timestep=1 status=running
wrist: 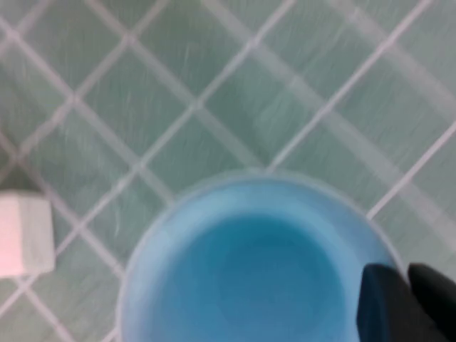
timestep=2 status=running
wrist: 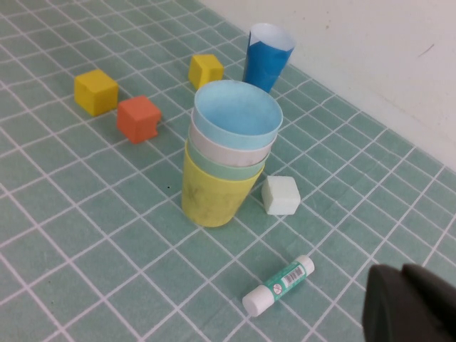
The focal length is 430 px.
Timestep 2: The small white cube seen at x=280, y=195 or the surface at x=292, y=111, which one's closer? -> The small white cube seen at x=280, y=195.
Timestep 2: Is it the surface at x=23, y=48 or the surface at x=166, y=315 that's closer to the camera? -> The surface at x=166, y=315.
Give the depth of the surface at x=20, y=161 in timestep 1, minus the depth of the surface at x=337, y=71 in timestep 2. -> -439 mm.
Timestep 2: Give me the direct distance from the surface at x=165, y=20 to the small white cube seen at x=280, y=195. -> 418 mm.
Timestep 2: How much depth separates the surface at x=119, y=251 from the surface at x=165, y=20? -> 313 mm.
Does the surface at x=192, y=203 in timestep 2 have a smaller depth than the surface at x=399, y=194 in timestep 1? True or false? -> False.
